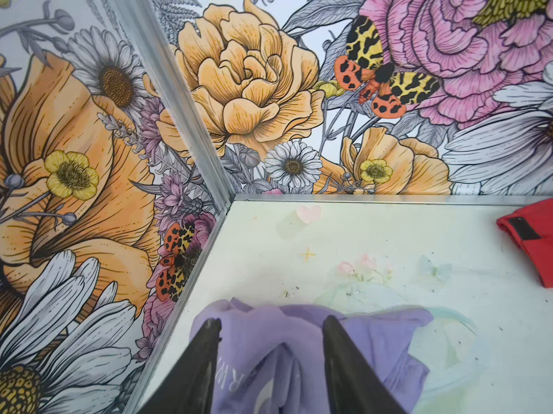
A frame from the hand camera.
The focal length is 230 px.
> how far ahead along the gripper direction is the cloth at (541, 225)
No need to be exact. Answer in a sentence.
Looking down the gripper's axis, the fingertips are behind the cloth at (541, 225) by 21cm.
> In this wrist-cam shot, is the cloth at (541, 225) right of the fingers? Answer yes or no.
Yes.
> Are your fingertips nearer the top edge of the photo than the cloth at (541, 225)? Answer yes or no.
No.
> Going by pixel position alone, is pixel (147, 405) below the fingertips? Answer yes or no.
Yes.
